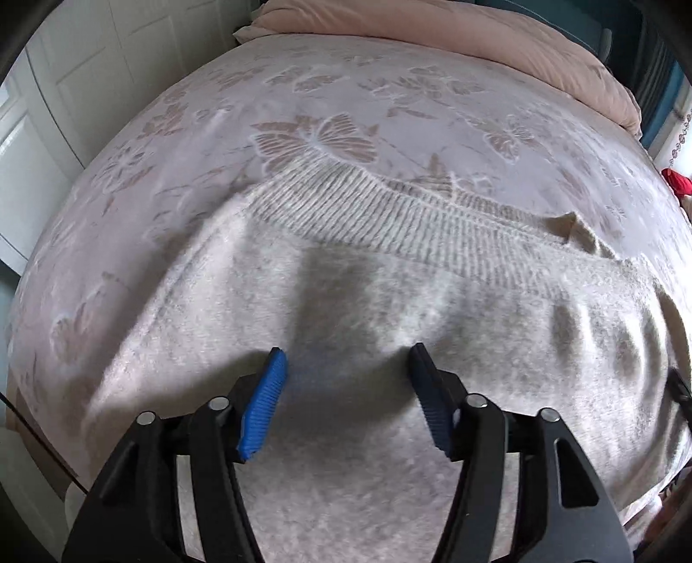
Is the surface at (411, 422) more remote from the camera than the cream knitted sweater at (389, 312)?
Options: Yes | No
No
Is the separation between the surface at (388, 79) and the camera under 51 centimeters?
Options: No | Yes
Yes
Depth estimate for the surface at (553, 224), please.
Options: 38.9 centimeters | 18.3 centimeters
18.3 centimeters
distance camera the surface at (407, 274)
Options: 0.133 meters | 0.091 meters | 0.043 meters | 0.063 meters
0.133 meters
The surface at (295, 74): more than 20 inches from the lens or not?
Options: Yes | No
No
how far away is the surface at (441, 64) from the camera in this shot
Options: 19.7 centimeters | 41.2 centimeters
41.2 centimeters
